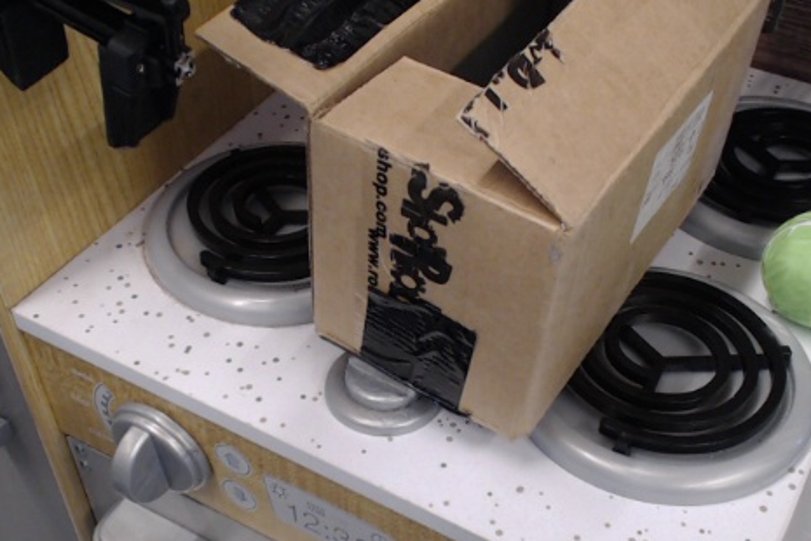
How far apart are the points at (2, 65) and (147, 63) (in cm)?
7.6
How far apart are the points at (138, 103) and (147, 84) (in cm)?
0.8
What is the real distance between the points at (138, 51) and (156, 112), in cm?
4.5
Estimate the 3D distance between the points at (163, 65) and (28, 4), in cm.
7.8
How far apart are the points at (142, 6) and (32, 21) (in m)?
0.08
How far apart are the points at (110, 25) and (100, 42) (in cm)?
1.0
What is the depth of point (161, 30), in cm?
35.2
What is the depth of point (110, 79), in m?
0.36
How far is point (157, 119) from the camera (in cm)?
40.1
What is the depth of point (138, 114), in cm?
37.6
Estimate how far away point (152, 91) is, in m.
0.39
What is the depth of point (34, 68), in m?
0.41
